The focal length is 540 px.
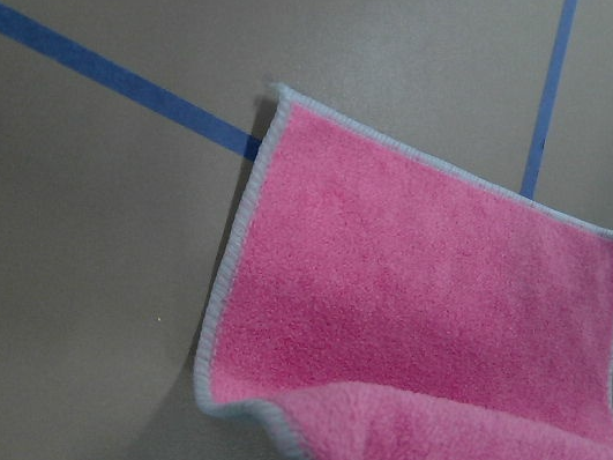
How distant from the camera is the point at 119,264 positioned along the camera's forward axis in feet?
0.66

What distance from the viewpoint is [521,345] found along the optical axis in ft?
0.93

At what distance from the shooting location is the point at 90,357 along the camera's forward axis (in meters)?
0.19

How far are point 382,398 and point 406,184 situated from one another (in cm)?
11.6

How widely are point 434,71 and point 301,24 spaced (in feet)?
0.25

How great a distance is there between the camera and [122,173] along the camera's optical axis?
8.05 inches

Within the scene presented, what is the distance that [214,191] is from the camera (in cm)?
21.9

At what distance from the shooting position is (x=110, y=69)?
205 millimetres

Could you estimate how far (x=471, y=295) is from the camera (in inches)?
10.68

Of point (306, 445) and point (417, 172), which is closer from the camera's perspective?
point (306, 445)

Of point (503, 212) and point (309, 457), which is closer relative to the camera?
point (309, 457)

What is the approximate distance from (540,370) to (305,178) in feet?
0.55

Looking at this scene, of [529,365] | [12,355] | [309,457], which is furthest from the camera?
[529,365]

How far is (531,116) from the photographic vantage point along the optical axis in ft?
0.99

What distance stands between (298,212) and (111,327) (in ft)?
0.29

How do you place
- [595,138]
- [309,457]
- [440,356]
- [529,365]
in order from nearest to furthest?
[309,457], [440,356], [529,365], [595,138]

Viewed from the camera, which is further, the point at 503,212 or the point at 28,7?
the point at 503,212

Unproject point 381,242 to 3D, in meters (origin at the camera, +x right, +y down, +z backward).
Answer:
(0.035, 0.006, -0.251)

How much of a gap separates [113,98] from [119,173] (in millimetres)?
29

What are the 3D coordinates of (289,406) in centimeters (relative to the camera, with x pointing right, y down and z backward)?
(-0.5, 5.5, -16.8)

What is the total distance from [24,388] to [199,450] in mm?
67

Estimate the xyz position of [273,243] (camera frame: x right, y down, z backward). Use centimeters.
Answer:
(-1.4, 0.6, -22.8)

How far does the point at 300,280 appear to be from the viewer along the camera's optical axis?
23.2 cm
